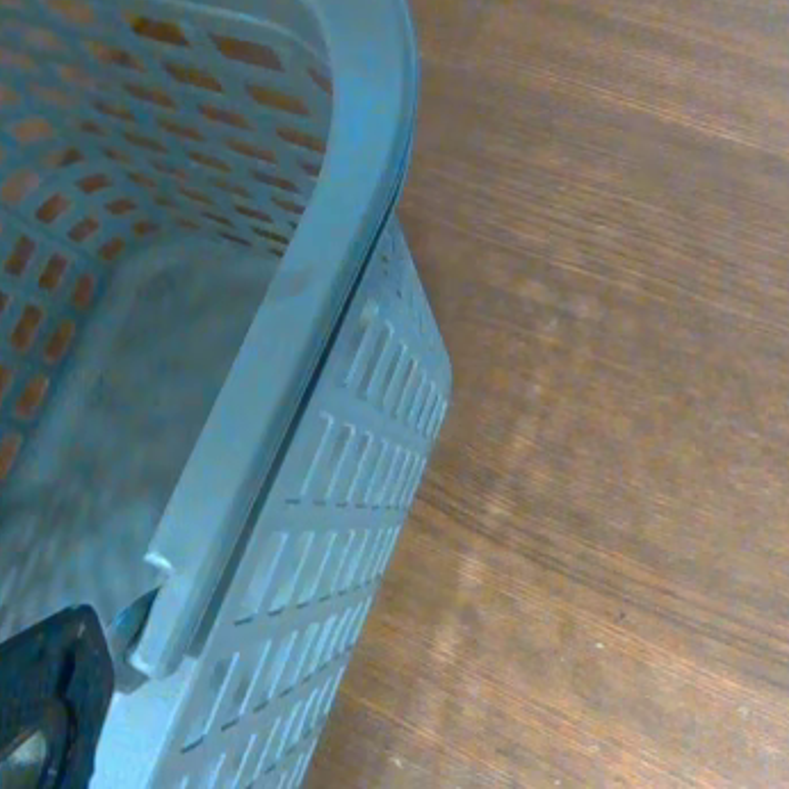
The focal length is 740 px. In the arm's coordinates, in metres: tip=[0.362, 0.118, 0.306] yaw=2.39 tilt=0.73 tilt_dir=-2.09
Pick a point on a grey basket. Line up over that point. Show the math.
Grey basket: pixel (99, 368)
Where the gripper would land: (589, 586)
Gap right in the image ≈ -0.285 m
Gap up in the image ≈ 0.121 m
Image right, in the arm's axes = (cos(yaw), sin(yaw)) = (cos(2.39), sin(2.39)) = (-0.731, 0.683)
Image up, in the arm's axes = (-sin(yaw), cos(yaw)) = (-0.683, -0.731)
Move = gap right × image right + gap up × image up = -0.285 × (-0.731, 0.683) + 0.121 × (-0.683, -0.731) = (0.126, -0.283) m
New position = tip + move = (0.362, 0.118) + (0.126, -0.283) = (0.488, -0.165) m
Distance to move = √(0.126² + (-0.283)²) = 0.310 m
Lined up before the move (within 0.02 m)? 0.310 ≥ 0.02, so no
